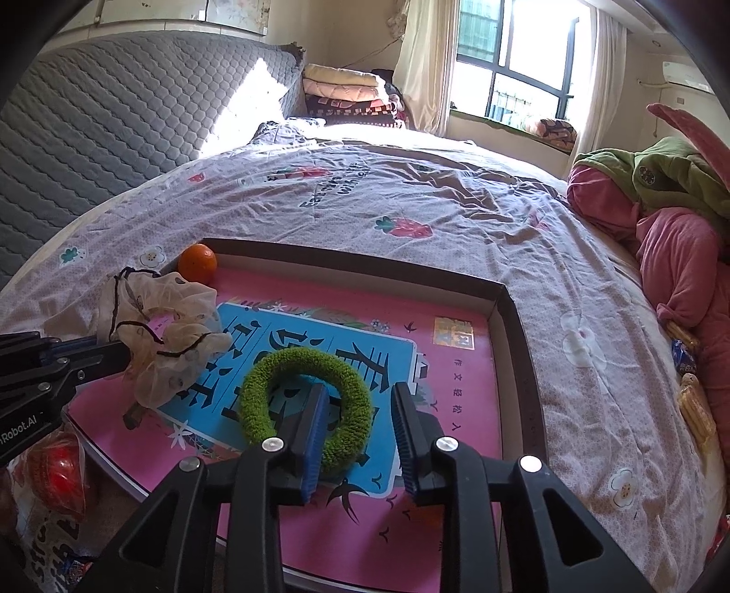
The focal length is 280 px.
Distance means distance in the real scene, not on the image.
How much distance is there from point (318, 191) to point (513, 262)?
0.314m

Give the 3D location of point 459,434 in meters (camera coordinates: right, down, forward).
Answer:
(0.056, 0.067, 0.147)

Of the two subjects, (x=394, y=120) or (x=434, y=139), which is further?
(x=394, y=120)

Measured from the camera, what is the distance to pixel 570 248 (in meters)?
0.370

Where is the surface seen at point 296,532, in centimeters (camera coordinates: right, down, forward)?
(-3.1, 10.0, 10.1)

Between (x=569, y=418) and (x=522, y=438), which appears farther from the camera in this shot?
(x=569, y=418)

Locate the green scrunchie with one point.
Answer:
(303, 403)

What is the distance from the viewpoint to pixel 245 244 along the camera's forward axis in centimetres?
25.4

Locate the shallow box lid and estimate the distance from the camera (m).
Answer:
[514, 335], 0.183 m

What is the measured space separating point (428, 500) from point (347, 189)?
45.7 centimetres

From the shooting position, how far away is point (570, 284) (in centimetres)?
28.8

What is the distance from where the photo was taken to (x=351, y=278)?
0.244 meters

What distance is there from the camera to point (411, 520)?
0.108 m

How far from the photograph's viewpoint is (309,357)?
157 millimetres

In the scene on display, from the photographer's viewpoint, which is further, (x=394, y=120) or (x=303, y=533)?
(x=394, y=120)

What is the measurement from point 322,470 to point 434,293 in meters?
0.170

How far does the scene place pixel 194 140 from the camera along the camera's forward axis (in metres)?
0.695

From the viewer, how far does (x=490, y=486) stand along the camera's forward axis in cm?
6.3

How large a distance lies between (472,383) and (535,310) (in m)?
0.135
